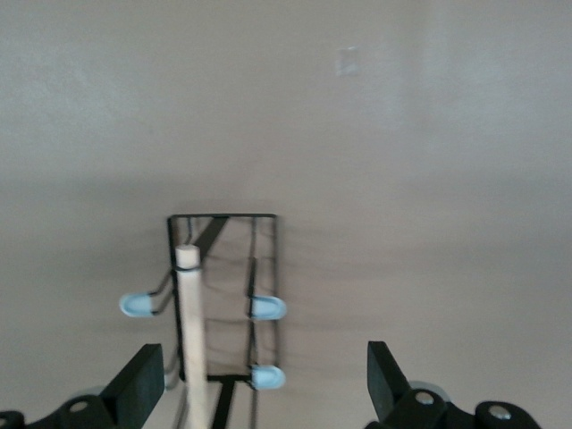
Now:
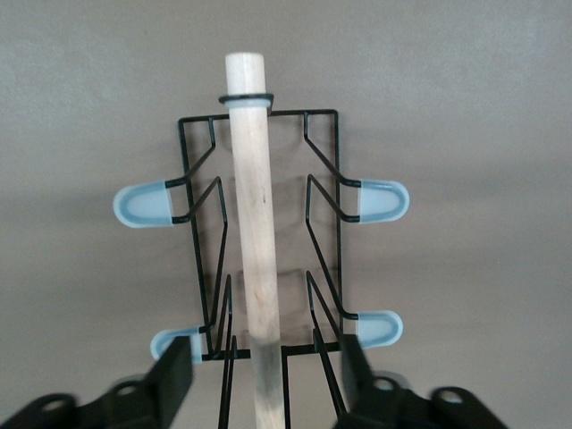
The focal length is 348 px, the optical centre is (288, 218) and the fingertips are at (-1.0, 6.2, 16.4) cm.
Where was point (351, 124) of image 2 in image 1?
[288, 224]
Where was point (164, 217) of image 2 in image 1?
[147, 311]
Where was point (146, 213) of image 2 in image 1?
[137, 308]
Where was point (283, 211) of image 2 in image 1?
[238, 279]
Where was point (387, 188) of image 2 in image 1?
[269, 301]
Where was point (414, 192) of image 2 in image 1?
[332, 272]
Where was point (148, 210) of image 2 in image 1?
[138, 307]
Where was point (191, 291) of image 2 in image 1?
[171, 331]
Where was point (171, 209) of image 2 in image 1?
[150, 307]
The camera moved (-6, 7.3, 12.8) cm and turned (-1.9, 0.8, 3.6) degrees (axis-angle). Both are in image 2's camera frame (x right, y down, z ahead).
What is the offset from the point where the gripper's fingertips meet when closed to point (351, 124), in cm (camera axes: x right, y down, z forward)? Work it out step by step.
Match in image 1: (288, 224)
Lens distortion: small
Without the rotation = (288, 224) rotated by (1.9, -0.8, -3.6) degrees = (283, 213)
Disparity in y = 213 - 124 = 89 px
Pixels from centre = 213 - 218 = -5 px
Depth = (focal length * move down - pixels from centre * move ahead) / disparity = (348 * 7.3 - (-5) * 12.8) / 89 = (2540.4 - (-64)) / 89 = 2604.4 / 89 = 29.3 cm
Right of the camera = (x - centre x) * depth / focal length = (351 - 288) * 29.3 / 348 = 5.3 cm
Down from the camera = (y - centre y) * depth / focal length = (124 - 218) * 29.3 / 348 = -7.9 cm
Offset = (right, down, depth) - fingertips = (5.3, -7.9, 29.3) - (-1.0, 6.2, 16.4) = (6.3, -14.1, 12.9) cm
Between the fingers? no
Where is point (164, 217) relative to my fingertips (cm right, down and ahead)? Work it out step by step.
Match in image 1: (147, 311)
Lens distortion: small
Without the rotation = (147, 311) rotated by (1.9, -0.8, -3.6) degrees = (148, 308)
Disparity in y = 308 - 217 = 91 px
Pixels from centre = 308 - 218 = 90 px
Depth = (focal length * move down - pixels from centre * move ahead) / disparity = (348 * 7.3 - 90 * 12.8) / 91 = (2540.4 - 1152) / 91 = 1388.4 / 91 = 15.3 cm
Right of the camera = (x - centre x) * depth / focal length = (164 - 288) * 15.3 / 348 = -5.5 cm
Down from the camera = (y - centre y) * depth / focal length = (217 - 218) * 15.3 / 348 = 0.0 cm
Offset = (right, down, depth) - fingertips = (-5.5, 0.0, 15.3) - (-1.0, 6.2, 16.4) = (-4.5, -6.2, -1.1) cm
Between the fingers? no
